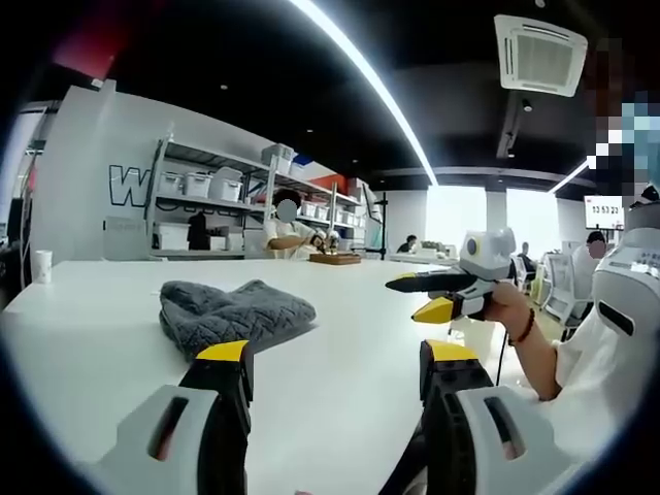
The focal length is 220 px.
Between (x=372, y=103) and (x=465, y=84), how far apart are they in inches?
53.78

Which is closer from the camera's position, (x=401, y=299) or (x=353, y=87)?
(x=401, y=299)

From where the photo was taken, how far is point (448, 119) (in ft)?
8.875

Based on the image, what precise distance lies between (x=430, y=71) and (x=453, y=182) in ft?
12.525

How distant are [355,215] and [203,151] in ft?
11.853

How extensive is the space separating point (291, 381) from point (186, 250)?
7.954 ft

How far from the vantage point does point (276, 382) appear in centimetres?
20.2

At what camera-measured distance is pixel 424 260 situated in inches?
117.63

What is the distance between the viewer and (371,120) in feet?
9.831

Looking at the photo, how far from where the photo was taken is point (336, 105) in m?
2.642

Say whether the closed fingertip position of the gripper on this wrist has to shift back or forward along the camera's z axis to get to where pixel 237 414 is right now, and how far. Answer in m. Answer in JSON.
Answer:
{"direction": "back", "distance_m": 0.066}

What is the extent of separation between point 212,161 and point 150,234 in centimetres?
126.4

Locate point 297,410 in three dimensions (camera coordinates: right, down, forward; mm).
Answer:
(-34, 153, 160)

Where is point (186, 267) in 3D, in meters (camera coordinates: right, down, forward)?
(-0.662, 0.092, 0.817)

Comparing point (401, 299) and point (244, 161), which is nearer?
point (401, 299)

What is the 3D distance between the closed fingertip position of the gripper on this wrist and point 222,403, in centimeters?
7.8

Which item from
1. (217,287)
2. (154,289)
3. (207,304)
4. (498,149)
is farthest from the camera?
(498,149)

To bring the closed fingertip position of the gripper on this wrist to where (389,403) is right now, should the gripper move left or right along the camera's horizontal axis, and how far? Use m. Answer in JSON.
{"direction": "right", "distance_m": 0.059}

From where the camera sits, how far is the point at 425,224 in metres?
5.378

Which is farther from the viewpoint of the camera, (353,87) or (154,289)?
(353,87)

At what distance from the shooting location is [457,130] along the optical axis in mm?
2964

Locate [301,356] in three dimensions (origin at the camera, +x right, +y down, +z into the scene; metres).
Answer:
(-0.044, 0.149, 0.270)

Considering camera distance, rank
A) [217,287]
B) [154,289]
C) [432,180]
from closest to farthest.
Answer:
1. [154,289]
2. [217,287]
3. [432,180]

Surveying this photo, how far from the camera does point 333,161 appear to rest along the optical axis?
4.515 metres

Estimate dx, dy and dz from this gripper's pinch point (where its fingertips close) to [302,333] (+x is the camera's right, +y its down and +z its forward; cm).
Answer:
(-4.9, 9.5, 22.1)

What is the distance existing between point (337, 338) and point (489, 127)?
4098 millimetres

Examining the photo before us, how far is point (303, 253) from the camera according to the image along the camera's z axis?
168.9 centimetres
